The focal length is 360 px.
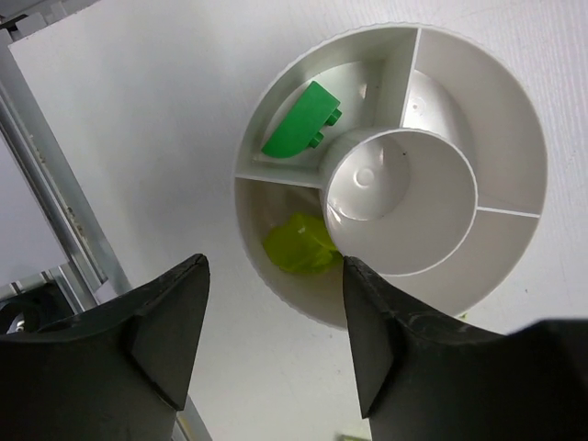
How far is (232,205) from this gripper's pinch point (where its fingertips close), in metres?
0.040

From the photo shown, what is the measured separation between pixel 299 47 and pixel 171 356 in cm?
21.3

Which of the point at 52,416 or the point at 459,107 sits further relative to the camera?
the point at 459,107

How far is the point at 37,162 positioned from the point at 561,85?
38.3cm

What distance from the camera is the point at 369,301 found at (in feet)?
0.314

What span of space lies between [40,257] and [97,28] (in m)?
0.180

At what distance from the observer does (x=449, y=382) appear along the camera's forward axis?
5.2cm

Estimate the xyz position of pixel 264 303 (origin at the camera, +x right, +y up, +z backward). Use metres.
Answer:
(-0.019, -0.065, -0.292)

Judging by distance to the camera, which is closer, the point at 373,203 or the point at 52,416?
the point at 52,416

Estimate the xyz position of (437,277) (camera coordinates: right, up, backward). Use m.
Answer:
(0.089, -0.032, -0.213)

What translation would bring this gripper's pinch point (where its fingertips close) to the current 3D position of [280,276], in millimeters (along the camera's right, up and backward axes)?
(2, -11, -45)

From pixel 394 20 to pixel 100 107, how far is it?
0.698 ft

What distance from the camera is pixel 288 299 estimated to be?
0.186m

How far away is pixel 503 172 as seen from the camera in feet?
0.632

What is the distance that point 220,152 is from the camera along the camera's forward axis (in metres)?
0.262

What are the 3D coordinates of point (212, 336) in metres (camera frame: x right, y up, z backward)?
(-0.063, -0.095, -0.303)

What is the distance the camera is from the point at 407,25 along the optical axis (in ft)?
0.494

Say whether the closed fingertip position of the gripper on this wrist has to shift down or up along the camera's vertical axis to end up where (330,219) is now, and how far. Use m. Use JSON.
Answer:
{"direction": "up", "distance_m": 0.019}

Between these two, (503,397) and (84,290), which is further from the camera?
(84,290)

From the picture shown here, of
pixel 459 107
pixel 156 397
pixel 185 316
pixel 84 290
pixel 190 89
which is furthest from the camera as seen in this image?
pixel 84 290

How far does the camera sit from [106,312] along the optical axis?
0.086 meters

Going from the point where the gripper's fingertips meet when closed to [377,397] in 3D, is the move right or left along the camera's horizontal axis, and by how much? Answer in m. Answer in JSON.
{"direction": "right", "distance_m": 0.028}

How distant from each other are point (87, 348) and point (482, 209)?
0.171 meters

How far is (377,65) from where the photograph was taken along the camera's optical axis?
0.221m

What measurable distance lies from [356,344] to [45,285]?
0.286 meters

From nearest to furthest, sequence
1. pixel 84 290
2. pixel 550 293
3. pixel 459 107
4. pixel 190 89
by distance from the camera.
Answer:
pixel 459 107
pixel 190 89
pixel 550 293
pixel 84 290

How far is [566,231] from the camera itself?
26.4 centimetres
